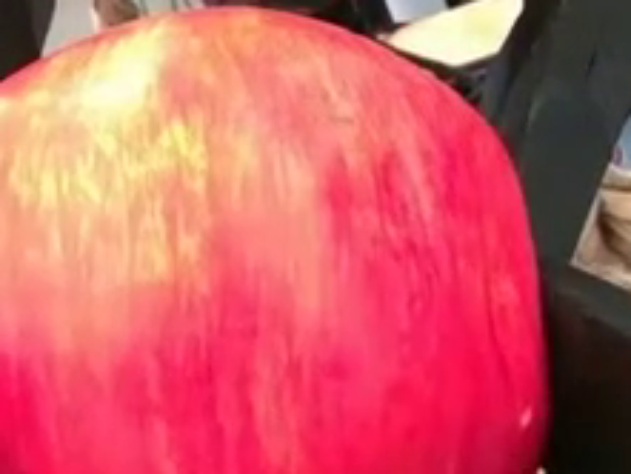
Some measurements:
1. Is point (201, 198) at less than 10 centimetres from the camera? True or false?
true
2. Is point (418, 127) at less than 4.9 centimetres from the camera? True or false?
false
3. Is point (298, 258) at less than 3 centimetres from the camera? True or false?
false
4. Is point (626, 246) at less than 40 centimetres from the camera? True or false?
true
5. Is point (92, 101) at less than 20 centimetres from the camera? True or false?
true
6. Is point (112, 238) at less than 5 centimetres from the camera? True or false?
false
